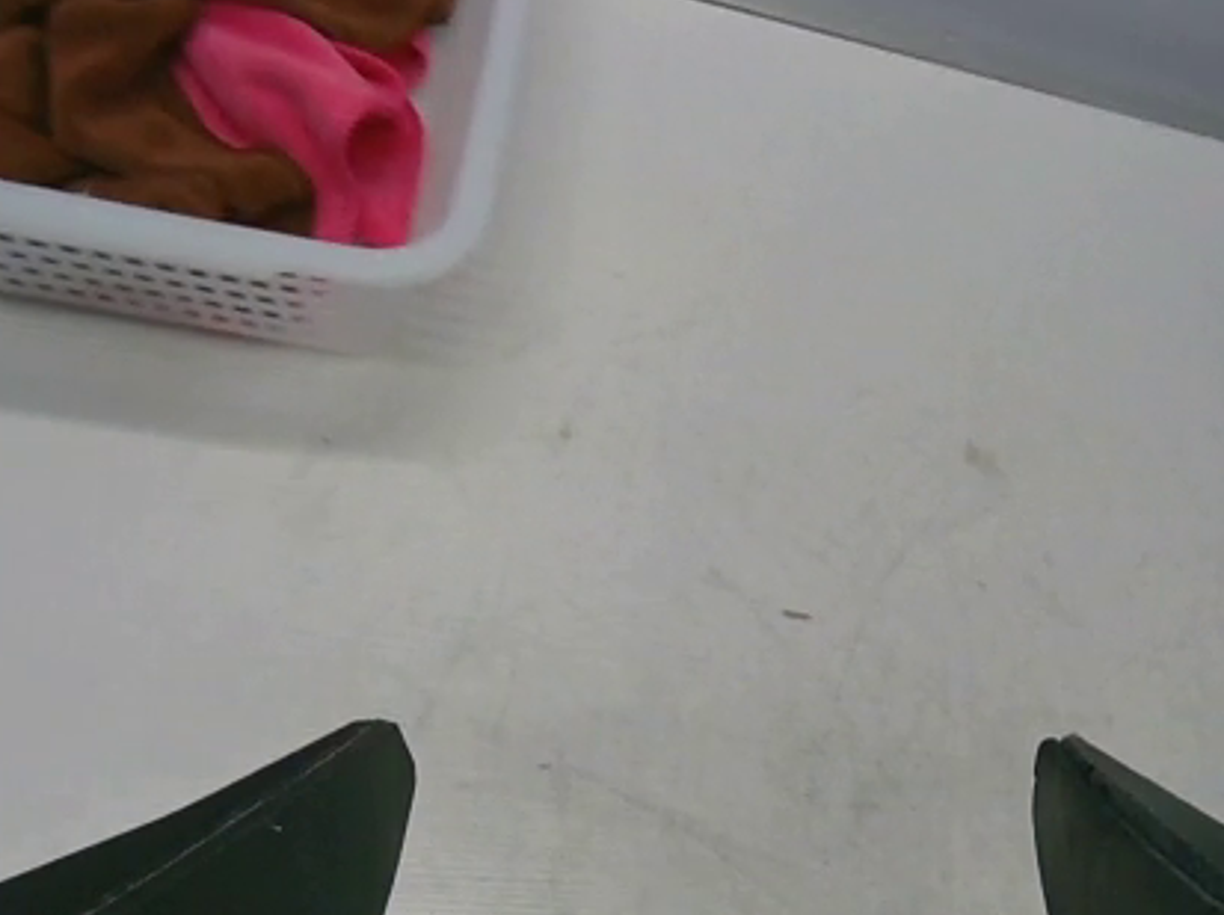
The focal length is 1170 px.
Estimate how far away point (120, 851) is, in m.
0.100
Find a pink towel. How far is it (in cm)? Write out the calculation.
Position in the image: (271, 84)
Edge pixels: (194, 105), (424, 145)
Size in pixels = √((424 - 194)² + (145 - 105)²) = 233 px
Actual size ≈ 8.9 cm
Depth = focal length · actual size / size in pixels = 1170 · 8.9 / 233 = 44.7 cm
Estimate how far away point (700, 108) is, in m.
0.588
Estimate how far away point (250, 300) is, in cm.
42.7
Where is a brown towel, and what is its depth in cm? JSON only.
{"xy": [34, 48], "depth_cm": 43.2}
